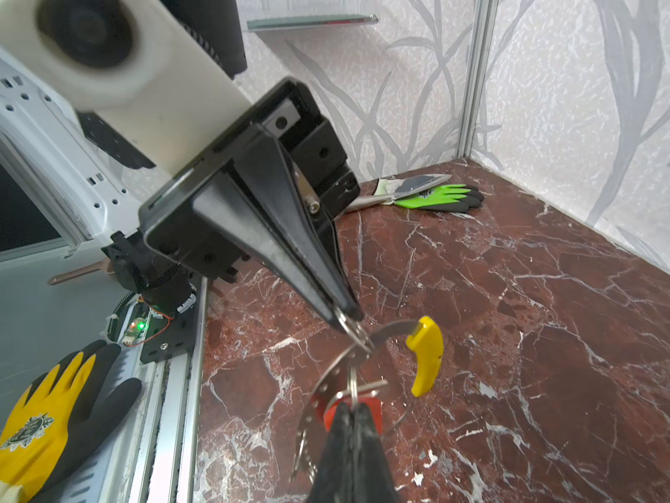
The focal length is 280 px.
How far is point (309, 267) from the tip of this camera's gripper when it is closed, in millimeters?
49

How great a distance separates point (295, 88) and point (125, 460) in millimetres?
404

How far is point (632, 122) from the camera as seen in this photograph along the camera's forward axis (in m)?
0.449

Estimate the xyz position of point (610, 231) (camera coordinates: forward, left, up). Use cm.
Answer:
(51.1, -52.4, 3.6)

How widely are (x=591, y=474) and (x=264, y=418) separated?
0.341m

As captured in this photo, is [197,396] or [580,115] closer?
[197,396]

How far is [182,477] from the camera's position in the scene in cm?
30.5

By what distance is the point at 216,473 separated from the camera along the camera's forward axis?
11.97 inches

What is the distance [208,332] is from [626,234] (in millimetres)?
743

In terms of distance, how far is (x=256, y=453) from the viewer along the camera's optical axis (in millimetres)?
312

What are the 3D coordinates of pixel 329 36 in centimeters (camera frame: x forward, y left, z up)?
(61.6, 1.1, 43.5)

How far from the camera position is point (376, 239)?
1.855 ft

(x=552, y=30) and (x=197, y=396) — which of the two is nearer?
(x=197, y=396)

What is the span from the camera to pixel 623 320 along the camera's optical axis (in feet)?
1.213

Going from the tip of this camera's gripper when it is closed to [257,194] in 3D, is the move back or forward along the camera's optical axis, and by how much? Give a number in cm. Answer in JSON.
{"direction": "forward", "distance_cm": 2.3}

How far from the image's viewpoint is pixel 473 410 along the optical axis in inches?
12.32

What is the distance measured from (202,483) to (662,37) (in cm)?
81.3

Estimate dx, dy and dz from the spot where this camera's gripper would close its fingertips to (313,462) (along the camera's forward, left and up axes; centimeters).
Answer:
(4.0, 1.4, -4.2)

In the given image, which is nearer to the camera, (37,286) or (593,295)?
(593,295)

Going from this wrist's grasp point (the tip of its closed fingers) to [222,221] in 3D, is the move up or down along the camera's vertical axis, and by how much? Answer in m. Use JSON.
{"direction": "up", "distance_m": 0.062}

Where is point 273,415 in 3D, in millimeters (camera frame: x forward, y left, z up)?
(340, 72, -183)

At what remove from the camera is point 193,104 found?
0.122 m

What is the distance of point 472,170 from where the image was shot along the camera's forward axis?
73.6 cm

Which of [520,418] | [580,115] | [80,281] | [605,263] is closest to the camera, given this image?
[520,418]

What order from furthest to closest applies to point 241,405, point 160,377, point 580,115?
point 580,115 → point 160,377 → point 241,405

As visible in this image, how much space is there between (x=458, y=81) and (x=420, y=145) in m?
0.174

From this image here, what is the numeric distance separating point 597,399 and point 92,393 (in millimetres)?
602
